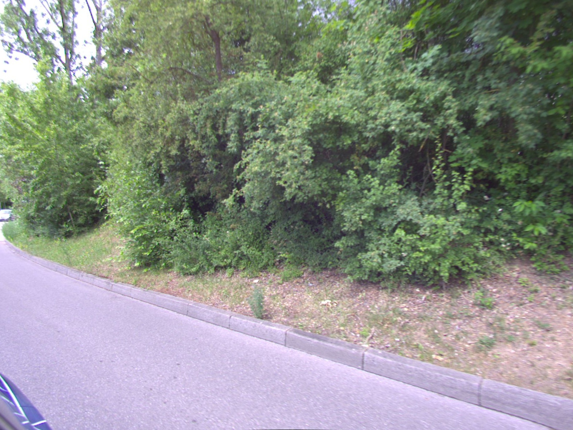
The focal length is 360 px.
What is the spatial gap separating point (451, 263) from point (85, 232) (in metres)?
14.7

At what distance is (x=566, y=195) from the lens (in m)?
3.88

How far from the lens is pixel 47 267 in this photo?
11039 millimetres

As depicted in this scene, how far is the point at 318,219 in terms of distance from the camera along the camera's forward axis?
20.1ft

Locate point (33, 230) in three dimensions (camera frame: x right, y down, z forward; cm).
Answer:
(-1236, 73, 1767)

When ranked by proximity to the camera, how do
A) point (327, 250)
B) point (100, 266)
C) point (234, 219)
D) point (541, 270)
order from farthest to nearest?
point (100, 266) → point (234, 219) → point (327, 250) → point (541, 270)

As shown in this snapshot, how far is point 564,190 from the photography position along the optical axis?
3862 mm

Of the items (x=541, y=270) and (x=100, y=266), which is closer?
(x=541, y=270)

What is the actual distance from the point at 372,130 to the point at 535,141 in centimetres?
185

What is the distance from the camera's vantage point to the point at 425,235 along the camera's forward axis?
4.18 meters

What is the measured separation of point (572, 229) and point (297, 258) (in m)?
3.61

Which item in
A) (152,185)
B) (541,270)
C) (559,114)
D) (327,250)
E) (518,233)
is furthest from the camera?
(152,185)

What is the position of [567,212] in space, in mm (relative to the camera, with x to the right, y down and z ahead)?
(3042, -23, 3804)

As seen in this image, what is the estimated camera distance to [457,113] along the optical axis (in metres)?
3.78

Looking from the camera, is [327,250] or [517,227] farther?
[327,250]

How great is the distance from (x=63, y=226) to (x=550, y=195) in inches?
656

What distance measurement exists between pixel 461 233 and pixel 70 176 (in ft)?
49.1

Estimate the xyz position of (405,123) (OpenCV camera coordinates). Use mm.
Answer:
(1382, -1027, 4112)

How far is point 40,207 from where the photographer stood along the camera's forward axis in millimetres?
14758

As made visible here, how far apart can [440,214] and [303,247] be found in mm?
2489

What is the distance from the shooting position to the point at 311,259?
18.8 feet

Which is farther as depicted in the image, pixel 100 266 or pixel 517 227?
pixel 100 266

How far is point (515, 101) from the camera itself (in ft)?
11.9
